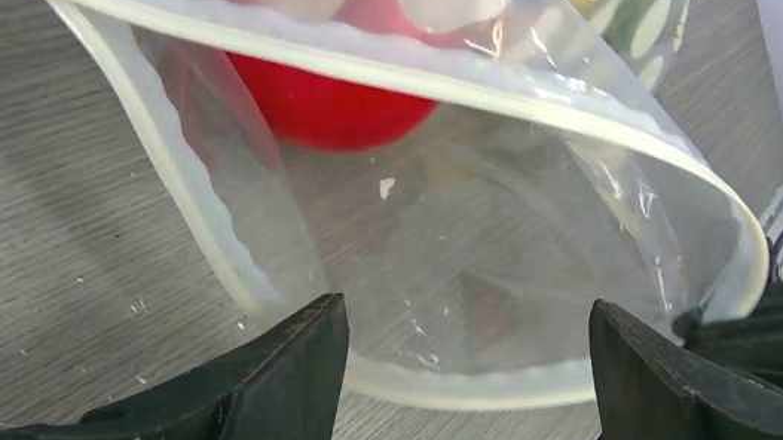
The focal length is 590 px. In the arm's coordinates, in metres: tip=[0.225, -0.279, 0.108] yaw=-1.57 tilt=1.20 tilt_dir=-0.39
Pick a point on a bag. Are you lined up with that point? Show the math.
Bag: pixel (470, 207)
Going straight down, the gripper lands at: (291, 316)
Gap right in the image ≈ 0.081 m
Gap up in the image ≈ 0.053 m
Image right, in the arm's axes = (cos(yaw), sin(yaw)) = (cos(-1.57), sin(-1.57)) = (0.001, -1.000)
Image up, in the arm's axes = (-sin(yaw), cos(yaw)) = (1.000, 0.001)
Move = gap right × image right + gap up × image up = 0.081 × (0.001, -1.000) + 0.053 × (1.000, 0.001) = (0.053, -0.081) m
New position = tip + move = (0.225, -0.279) + (0.053, -0.081) = (0.278, -0.360) m
Length of the move = √(0.053² + (-0.081)²) = 0.097 m
Lined up (within 0.02 m)? 0.097 ≥ 0.02, so no
